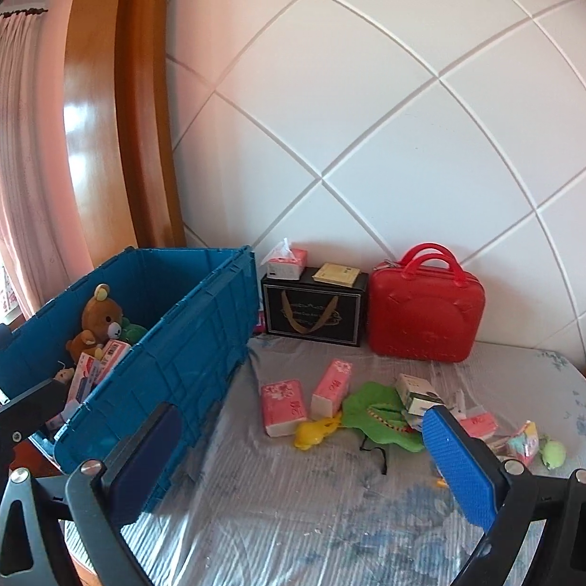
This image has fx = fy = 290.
Would a person carrying the black gift box at (x=304, y=307) over to the red case at (x=425, y=312) have to move it toward the right or the left side of the photo? right
Compared to the blue plastic crate at (x=196, y=299), is the black gift box at (x=304, y=307) more to the left or to the right in this photo? right
which way does the black gift box at (x=304, y=307) move in the image to get to the small yellow toy at (x=309, y=434), up or down? down
If a person carried the blue plastic crate at (x=196, y=299) to the black gift box at (x=304, y=307), would they be moving it farther from the camera or closer to the camera? farther
Please say whether the red case at (x=425, y=312) appears left or right of the small yellow toy at (x=309, y=434) in the photo. right
In the image, to move the small yellow toy at (x=309, y=434) to the blue plastic crate at (x=196, y=299), is the direction down or up? up
On screen, must the pink tissue pack at (x=283, y=406) move down or up to reach the red case at (x=425, y=312)? up
To get the red case at (x=425, y=312) over to the pink tissue pack at (x=283, y=406), would it have to go right or left in the image? left
